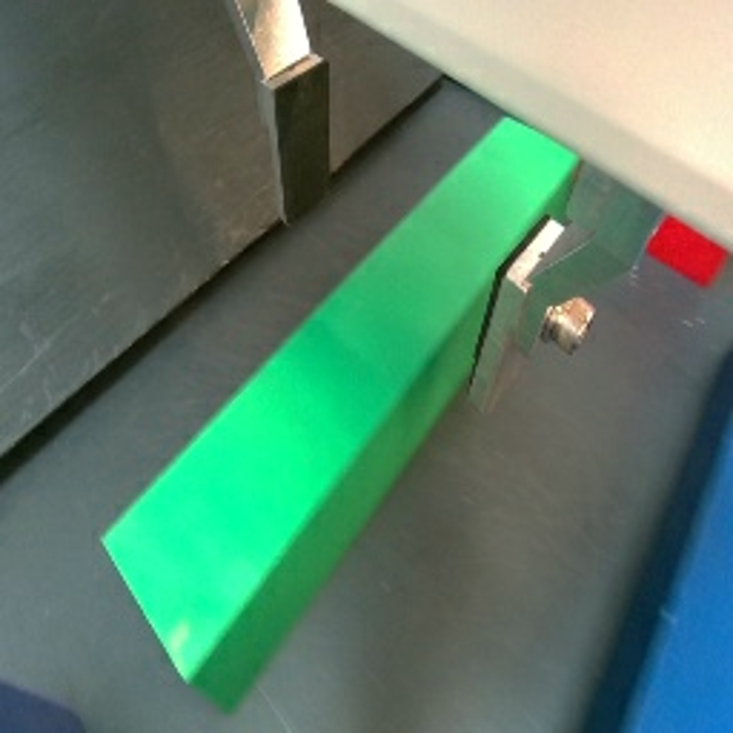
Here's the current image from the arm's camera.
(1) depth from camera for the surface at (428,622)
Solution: 0.136 metres
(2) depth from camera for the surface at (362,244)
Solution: 0.220 metres
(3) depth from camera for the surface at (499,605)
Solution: 0.137 metres
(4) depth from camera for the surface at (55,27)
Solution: 0.169 metres
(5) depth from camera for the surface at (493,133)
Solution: 0.196 metres
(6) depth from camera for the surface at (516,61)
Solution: 0.062 metres
